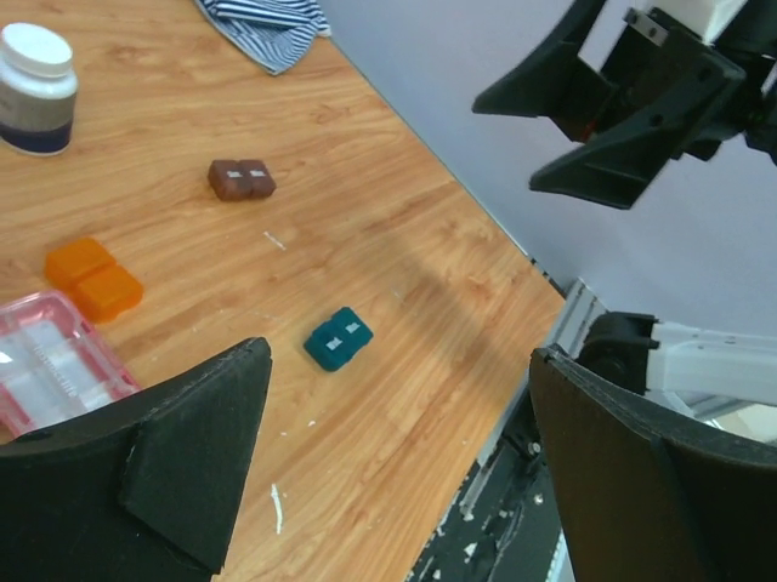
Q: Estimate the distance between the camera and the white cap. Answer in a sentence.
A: I'd estimate 0.322 m.
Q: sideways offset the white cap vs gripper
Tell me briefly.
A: Something like 0.254 m left.
